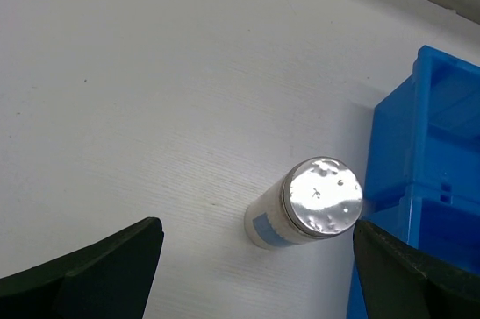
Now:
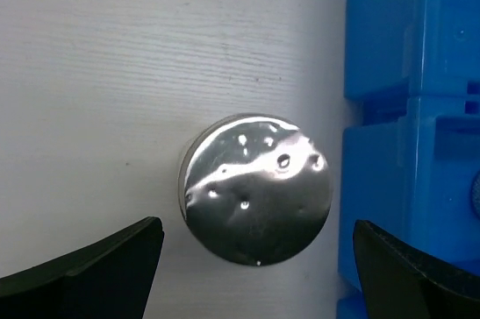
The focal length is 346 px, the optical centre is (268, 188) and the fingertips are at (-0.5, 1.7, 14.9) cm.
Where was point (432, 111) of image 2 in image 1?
[420, 194]
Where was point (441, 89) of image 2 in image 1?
[425, 183]
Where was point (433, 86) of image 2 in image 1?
[420, 179]
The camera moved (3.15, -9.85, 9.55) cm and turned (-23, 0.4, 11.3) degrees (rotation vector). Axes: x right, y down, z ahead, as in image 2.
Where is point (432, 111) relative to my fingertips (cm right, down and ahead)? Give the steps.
Same point in image 1: (420, 194)
Lens distortion: small
Corrected for the turn = (420, 194) rotated by (23, -0.4, -11.3) degrees = (415, 15)
Shift in y = 15 - 111 = -96 px
Pixels from centre = 15 - 188 = -173 px
Depth = (focal length * move down - pixels from centre * move ahead) / shift = (346 * (-9.85) - (-173) * 9.55) / (-96) = (-3408.1 - (-1652.15)) / (-96) = -1755.95 / (-96) = 18.3 cm
Right of the camera = (x - centre x) * depth / focal length = (432 - 268) * 18.3 / 346 = 8.7 cm
Down from the camera = (y - centre y) * depth / focal length = (111 - 188) * 18.3 / 346 = -4.1 cm
Offset = (right, down, depth) - fingertips = (8.7, -4.1, 18.3) - (-0.5, 1.7, 14.9) = (9.2, -5.8, 3.4) cm
Between the fingers? no
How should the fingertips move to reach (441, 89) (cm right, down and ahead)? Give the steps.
Same point in image 1: (425, 183)
Lens distortion: small
Corrected for the turn = (425, 183) rotated by (23, -0.4, -11.3) degrees = (420, 1)
Shift in y = 1 - 89 = -88 px
Pixels from centre = 1 - 188 = -187 px
Depth = (focal length * move down - pixels from centre * move ahead) / shift = (346 * (-9.85) - (-187) * 9.55) / (-88) = (-3408.1 - (-1785.85)) / (-88) = -1622.25 / (-88) = 18.4 cm
Right of the camera: about 9.4 cm
Down from the camera: about -5.3 cm
Offset = (right, down, depth) - fingertips = (9.4, -5.3, 18.4) - (-0.5, 1.7, 14.9) = (9.9, -7.0, 3.5) cm
Between the fingers? no
